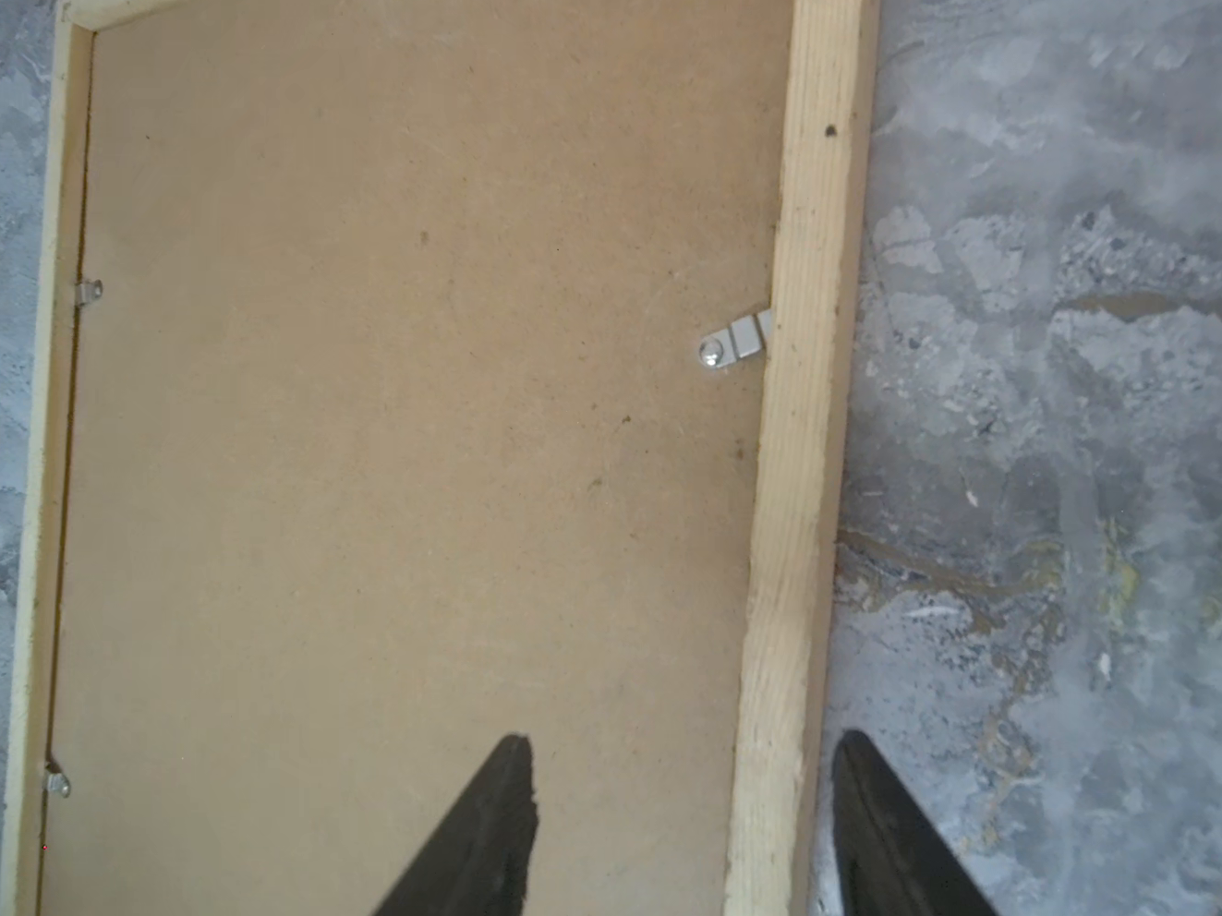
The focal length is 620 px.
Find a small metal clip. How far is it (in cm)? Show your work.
Location: (726, 346)
Opposite edges: (698, 357), (771, 326)
Size in the image = sqrt((771 - 698)^2 + (357 - 326)^2) = 79 px
Real size ≈ 1.9 cm
Depth = focal length * real size / size in the image = 620 * 1.9 / 79 = 14.9 cm
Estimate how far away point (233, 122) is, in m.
0.233
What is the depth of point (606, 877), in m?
0.161
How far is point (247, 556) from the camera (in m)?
0.223
